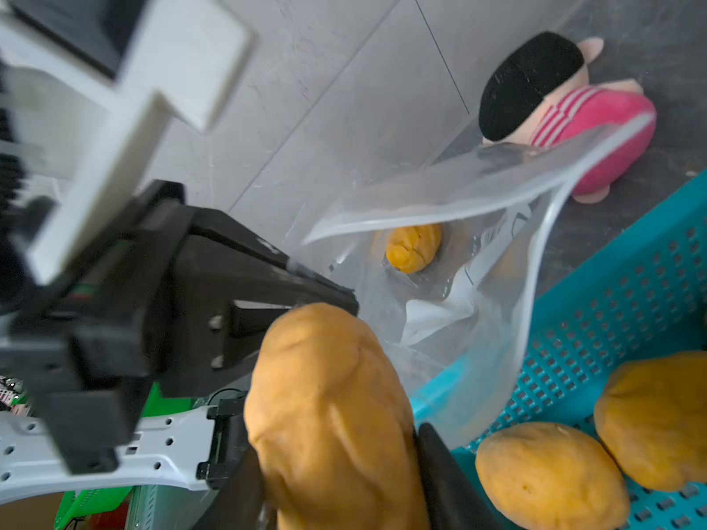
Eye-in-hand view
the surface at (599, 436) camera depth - 202 mm
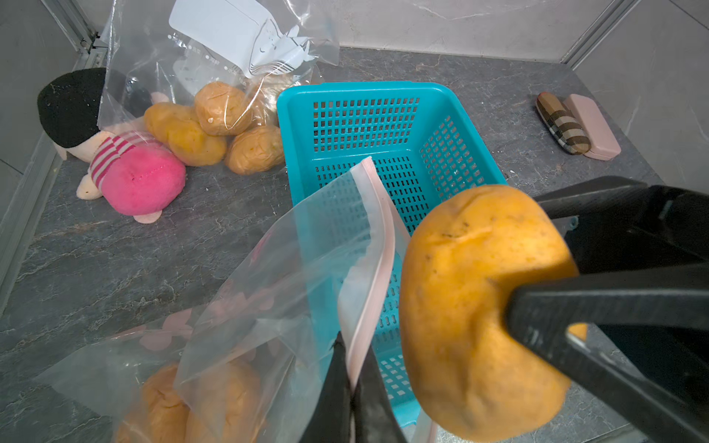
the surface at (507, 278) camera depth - 74 mm
